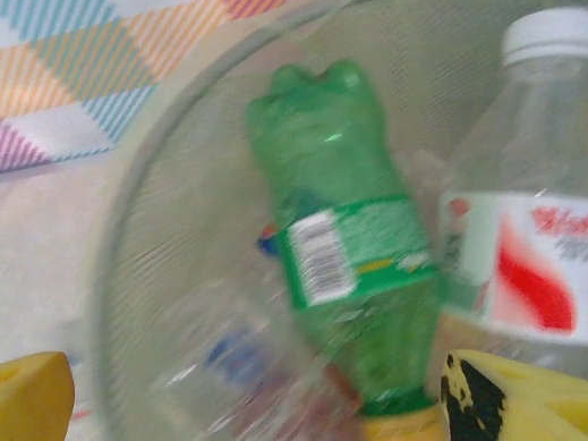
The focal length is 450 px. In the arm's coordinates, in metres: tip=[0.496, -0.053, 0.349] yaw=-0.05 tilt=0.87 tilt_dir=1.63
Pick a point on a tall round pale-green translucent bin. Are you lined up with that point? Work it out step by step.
Tall round pale-green translucent bin: at (135, 273)
Going straight down, the gripper lands at: (280, 384)
Offset right in the picture ≈ -0.055 m
Offset up in the picture ≈ 0.041 m
Picture right, in the arm's axes = (cos(yaw), sin(yaw)) = (cos(-0.05), sin(-0.05)) = (0.999, -0.050)
Picture up, in the arm's axes = (-sin(yaw), cos(yaw)) = (0.050, 0.999)
Move = offset right × picture right + offset up × picture up = -0.055 × (0.999, -0.050) + 0.041 × (0.050, 0.999) = (-0.053, 0.044) m
Target = tip + move = (0.496, -0.053) + (-0.053, 0.044) = (0.443, -0.009) m
Distance to move = √((-0.053)² + 0.044²) = 0.069 m
Lined up (within 0.02 m)? 0.069 ≥ 0.02, so no
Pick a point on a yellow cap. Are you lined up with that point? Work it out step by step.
Yellow cap: at (405, 440)
Going straight down, the gripper lands at: (280, 384)
Offset right in the picture ≈ 0.043 m
Offset up in the picture ≈ -0.019 m
Picture right, in the arm's axes = (cos(yaw), sin(yaw)) = (cos(-0.05), sin(-0.05)) = (0.999, -0.050)
Picture up, in the arm's axes = (-sin(yaw), cos(yaw)) = (0.050, 0.999)
Move = offset right × picture right + offset up × picture up = 0.043 × (0.999, -0.050) + (-0.019) × (0.050, 0.999) = (0.042, -0.021) m
Target = tip + move = (0.496, -0.053) + (0.042, -0.021) = (0.538, -0.074) m
Distance to move = √(0.042² + (-0.021)²) = 0.047 m
Lined up (within 0.02 m)? 0.047 ≥ 0.02, so no
